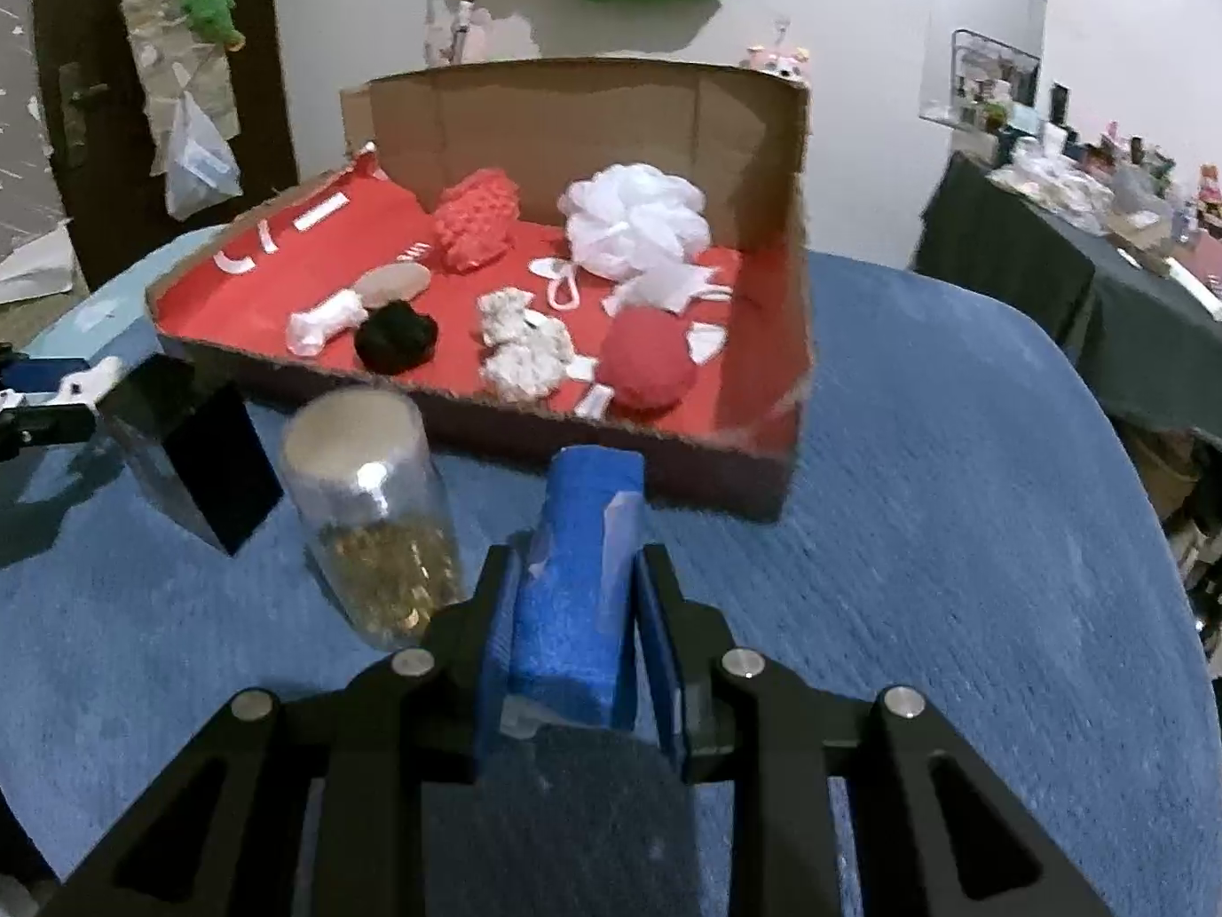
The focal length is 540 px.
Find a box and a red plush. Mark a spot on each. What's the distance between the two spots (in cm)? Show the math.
Box: pixel (550, 122), depth ≈ 36.5 cm
Red plush: pixel (643, 362), depth ≈ 22.8 cm
Difference in the image plane ≈ 20.7 cm
Depth difference = 36.5 - 22.8 = 13.7 cm
Straight-line distance = √(difference in the image plane² + depth difference²) = √(20.7² + 13.7²) = 24.8 cm
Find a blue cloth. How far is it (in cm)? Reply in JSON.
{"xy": [964, 542], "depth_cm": 18.0}
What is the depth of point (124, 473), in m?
0.219
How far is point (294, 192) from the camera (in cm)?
34.6
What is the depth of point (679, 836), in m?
0.113
